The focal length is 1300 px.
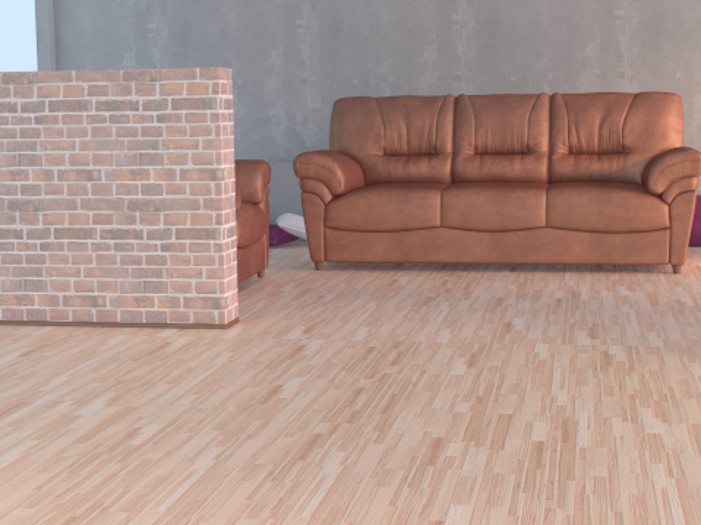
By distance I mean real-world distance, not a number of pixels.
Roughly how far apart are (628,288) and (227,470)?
11.6 feet

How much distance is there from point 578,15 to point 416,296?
3.12 meters

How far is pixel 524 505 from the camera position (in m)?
2.90

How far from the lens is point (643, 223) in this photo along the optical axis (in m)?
6.80

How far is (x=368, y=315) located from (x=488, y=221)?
1.56 meters

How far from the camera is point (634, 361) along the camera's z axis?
4.51 metres

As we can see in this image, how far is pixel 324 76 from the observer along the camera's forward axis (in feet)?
28.8

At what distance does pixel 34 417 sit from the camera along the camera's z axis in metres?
3.79

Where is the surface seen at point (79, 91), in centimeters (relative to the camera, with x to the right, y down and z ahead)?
(-110, -70, 528)

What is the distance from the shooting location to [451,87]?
865 centimetres

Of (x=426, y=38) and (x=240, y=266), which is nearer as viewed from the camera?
(x=240, y=266)

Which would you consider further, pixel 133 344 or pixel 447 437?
pixel 133 344

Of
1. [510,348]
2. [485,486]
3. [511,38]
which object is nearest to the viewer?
[485,486]

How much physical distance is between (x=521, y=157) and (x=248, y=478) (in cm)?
472

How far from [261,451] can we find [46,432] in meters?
0.66

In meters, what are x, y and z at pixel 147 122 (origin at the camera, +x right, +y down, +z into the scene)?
(-0.82, -0.57, 5.25)

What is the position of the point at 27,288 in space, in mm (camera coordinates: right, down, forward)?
(-1357, 111, 5422)

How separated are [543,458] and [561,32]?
18.5ft

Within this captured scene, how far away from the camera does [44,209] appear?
5.37m

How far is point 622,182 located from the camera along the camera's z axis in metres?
7.41

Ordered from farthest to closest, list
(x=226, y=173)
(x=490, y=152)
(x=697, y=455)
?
(x=490, y=152), (x=226, y=173), (x=697, y=455)

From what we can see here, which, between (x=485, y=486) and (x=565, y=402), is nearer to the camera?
(x=485, y=486)

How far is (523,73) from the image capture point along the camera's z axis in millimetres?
8556
